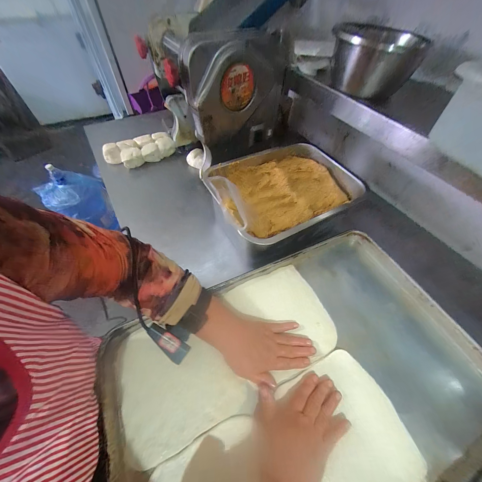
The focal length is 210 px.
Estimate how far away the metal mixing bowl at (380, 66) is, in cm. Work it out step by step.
Edge pixels: (333, 48), (430, 47)
True size ~ 21.0 cm
Size in pixels = sqrt((430 - 333)**2 + (48 - 47)**2) = 97 px
Distance = focal length * true size / size in pixels = 210 * 21.0 / 97 = 45.5 cm
